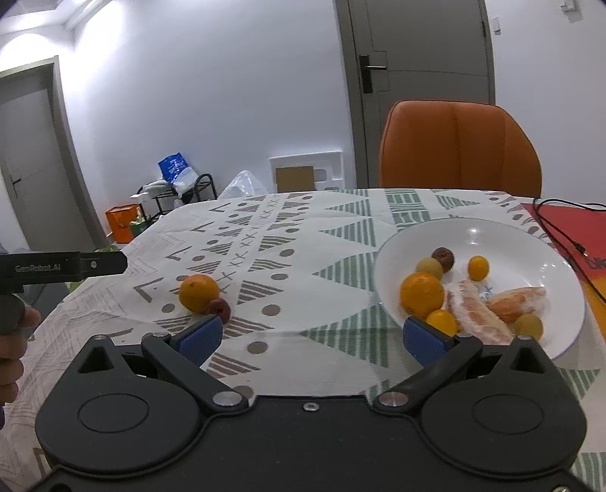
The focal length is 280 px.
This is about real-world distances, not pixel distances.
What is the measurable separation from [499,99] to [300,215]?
5.004 ft

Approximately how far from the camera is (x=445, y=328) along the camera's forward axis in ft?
0.615

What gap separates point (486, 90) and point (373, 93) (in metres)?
0.684

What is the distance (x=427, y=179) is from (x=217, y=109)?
4.947 ft

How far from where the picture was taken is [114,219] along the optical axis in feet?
6.914

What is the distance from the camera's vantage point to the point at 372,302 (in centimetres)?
25.1

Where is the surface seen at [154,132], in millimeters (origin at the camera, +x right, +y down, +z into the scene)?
(-1180, -888, 1761)

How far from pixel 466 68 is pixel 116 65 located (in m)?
2.485

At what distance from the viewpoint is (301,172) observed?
167.9cm

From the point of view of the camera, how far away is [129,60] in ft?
4.769

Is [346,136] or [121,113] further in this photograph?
[121,113]

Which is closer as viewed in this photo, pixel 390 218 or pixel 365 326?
pixel 365 326

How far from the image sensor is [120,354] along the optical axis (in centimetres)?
6.6

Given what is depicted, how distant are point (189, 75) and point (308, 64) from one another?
0.811 m

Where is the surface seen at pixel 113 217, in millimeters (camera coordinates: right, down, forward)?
(-1793, -293, 2101)

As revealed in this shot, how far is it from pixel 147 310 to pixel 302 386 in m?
0.208

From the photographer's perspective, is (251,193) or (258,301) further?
(251,193)

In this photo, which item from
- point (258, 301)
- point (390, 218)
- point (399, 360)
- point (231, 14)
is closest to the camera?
point (399, 360)

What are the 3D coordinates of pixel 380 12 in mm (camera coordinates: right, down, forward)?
(383, -1313, 1111)

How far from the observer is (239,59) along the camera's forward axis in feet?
4.609

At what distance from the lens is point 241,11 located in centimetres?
122.4

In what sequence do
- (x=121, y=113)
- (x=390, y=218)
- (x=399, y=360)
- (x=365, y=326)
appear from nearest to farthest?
(x=399, y=360)
(x=365, y=326)
(x=390, y=218)
(x=121, y=113)

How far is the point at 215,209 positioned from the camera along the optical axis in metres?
0.526
